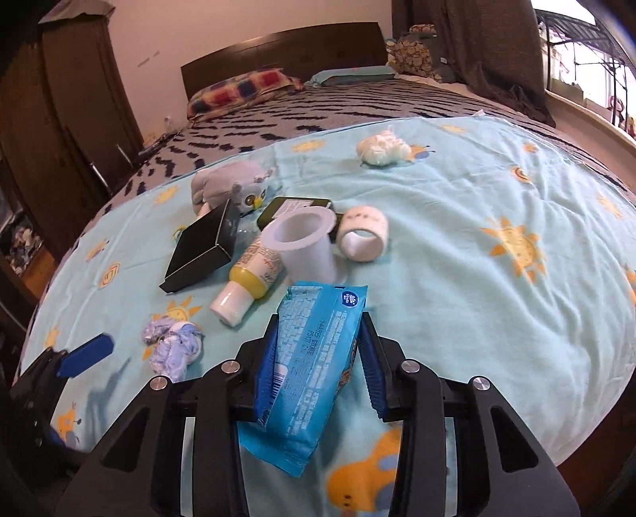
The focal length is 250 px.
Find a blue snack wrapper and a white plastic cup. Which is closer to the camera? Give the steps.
Blue snack wrapper: pixel (318, 316), depth ≈ 10.7 cm
White plastic cup: pixel (301, 243), depth ≈ 14.1 cm
Comparison: 10.7 < 14.1
Closer to the camera: blue snack wrapper
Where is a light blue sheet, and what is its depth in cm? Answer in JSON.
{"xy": [487, 198], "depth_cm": 19.1}
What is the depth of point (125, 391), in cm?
12.9
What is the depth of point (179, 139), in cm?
99.4
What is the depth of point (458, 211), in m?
0.18
